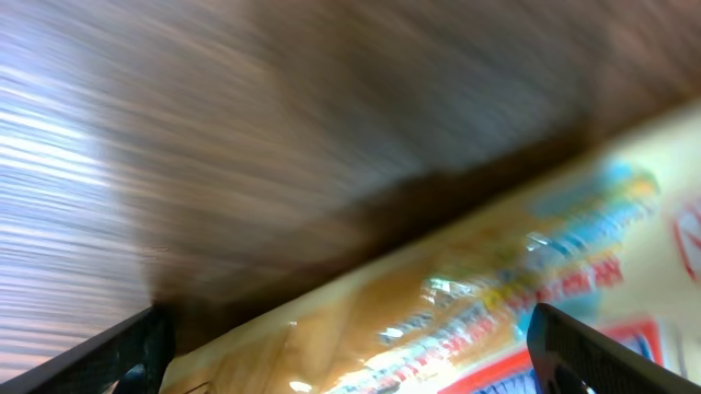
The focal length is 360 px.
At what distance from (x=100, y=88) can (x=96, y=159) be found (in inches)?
0.59

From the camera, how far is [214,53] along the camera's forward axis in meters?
0.062

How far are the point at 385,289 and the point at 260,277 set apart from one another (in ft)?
0.109

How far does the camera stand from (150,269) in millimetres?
88

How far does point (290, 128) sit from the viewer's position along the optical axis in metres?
0.073

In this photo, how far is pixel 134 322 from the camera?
8.0 centimetres

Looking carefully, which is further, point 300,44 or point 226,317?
point 226,317

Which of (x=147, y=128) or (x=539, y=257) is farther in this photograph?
(x=539, y=257)

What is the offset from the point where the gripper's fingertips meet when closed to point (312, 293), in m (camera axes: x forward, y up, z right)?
(0.002, 0.007, -0.010)

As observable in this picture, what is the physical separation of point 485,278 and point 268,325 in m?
0.058

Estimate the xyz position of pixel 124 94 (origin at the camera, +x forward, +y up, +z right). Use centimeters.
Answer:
(6.3, 1.9, -4.1)

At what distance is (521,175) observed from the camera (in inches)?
3.53

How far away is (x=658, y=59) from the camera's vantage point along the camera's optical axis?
0.077 m

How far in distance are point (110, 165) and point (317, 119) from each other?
0.042 meters

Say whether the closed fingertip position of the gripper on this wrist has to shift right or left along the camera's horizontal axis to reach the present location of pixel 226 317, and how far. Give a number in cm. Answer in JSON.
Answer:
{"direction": "left", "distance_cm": 3.5}

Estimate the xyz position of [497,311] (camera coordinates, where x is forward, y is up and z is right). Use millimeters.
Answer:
(93, -30, 38)

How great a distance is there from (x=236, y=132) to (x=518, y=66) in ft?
0.195

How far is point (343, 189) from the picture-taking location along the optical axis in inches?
3.28

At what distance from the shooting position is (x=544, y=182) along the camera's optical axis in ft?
0.292

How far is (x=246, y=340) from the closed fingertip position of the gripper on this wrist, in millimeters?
28

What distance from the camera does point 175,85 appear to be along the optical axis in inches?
2.53

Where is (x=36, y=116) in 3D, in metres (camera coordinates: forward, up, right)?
(0.063, 0.015, -0.057)

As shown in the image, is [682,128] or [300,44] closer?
[300,44]
